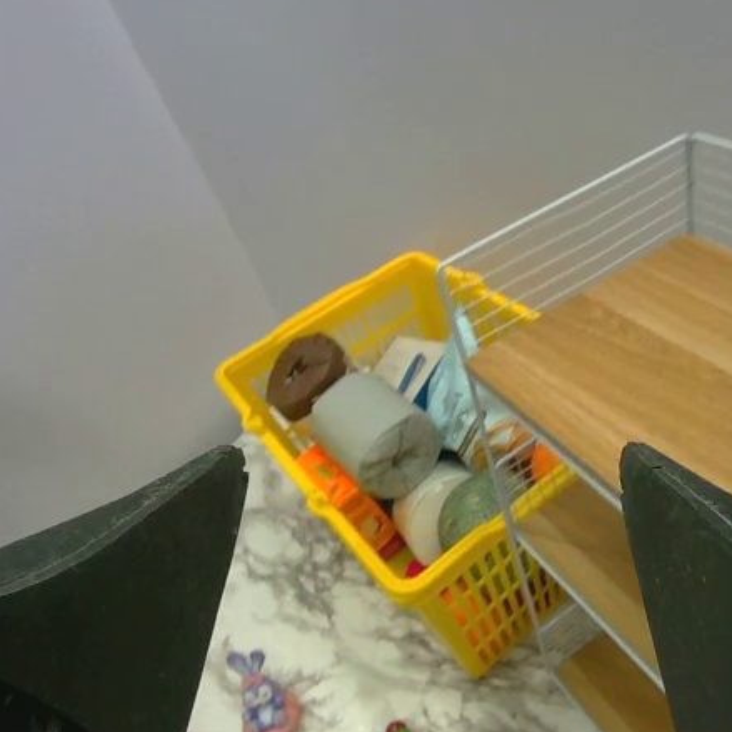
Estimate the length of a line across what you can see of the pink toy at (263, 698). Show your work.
Actual span ~ 4.8 cm
Endpoints: (243, 703), (290, 692)
Apparent span = sqrt((290 - 243)**2 + (703 - 692)**2) = 48 px
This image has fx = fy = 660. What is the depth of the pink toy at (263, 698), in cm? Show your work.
Distance = focal length * actual span / apparent span = 660 * 4.8 / 48 = 66.0 cm
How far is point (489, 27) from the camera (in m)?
0.631
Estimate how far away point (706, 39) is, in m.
0.536
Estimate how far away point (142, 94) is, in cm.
90.4
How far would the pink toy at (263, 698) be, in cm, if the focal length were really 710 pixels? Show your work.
Distance = focal length * actual span / apparent span = 710 * 4.8 / 48 = 71.0 cm
